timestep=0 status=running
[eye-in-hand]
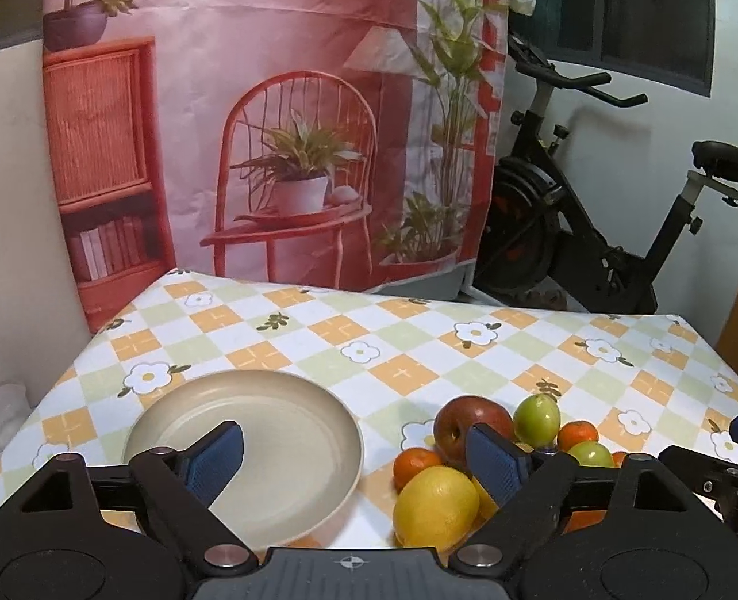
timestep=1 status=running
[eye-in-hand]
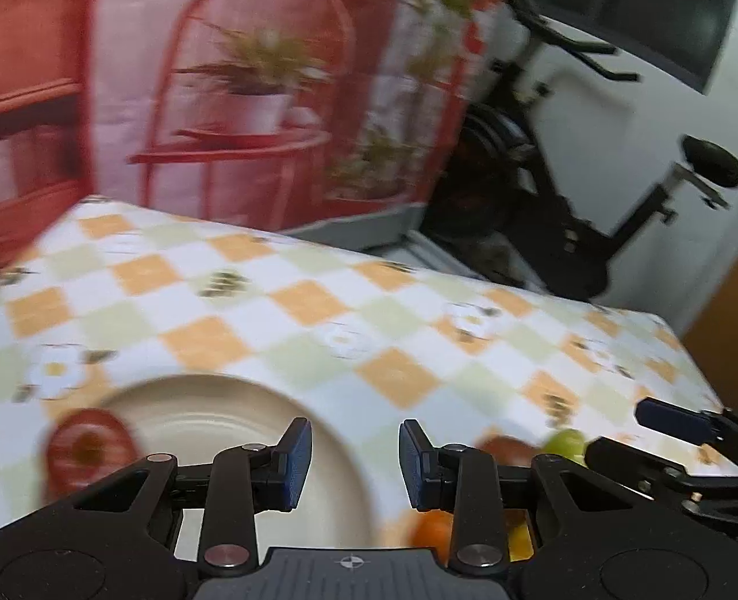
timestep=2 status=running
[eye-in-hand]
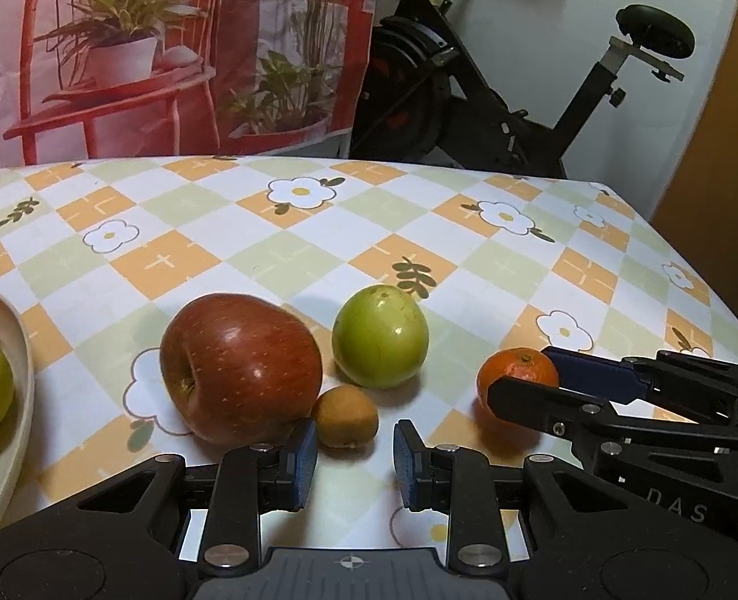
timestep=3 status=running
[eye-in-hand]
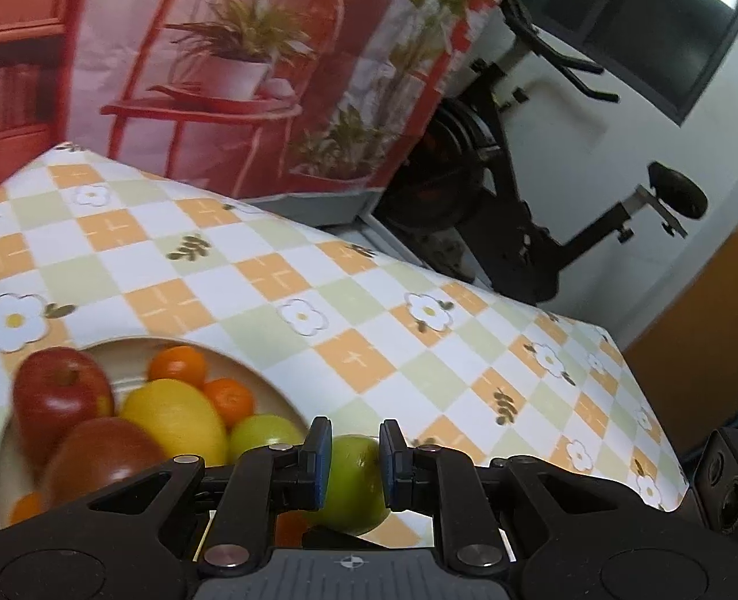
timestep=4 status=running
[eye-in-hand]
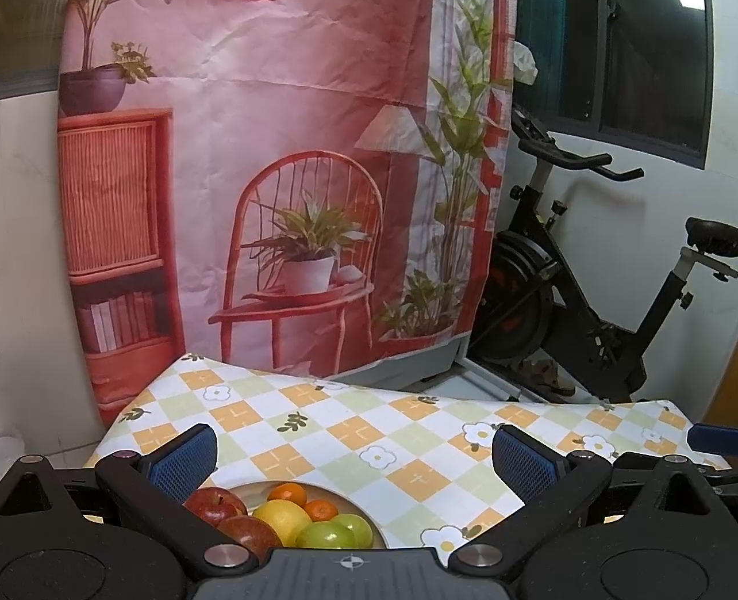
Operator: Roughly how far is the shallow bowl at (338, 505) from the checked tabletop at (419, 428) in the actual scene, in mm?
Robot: around 191 mm
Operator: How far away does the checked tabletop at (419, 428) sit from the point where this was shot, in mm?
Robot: around 547 mm
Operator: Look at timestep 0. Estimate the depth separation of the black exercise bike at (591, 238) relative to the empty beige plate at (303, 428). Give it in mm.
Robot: around 780 mm
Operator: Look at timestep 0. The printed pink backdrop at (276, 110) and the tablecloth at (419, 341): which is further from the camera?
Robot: the printed pink backdrop
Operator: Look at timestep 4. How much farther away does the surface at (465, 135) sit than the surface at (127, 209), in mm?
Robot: around 500 mm
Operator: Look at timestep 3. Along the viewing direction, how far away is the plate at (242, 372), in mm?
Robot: around 260 mm
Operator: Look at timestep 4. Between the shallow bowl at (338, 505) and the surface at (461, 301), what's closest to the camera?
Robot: the shallow bowl at (338, 505)
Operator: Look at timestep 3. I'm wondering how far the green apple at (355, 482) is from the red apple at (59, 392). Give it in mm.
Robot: around 138 mm
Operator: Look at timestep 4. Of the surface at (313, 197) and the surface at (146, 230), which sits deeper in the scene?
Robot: the surface at (313, 197)
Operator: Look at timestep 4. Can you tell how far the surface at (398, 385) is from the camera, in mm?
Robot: around 1375 mm
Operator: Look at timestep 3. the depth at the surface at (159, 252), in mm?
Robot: around 337 mm
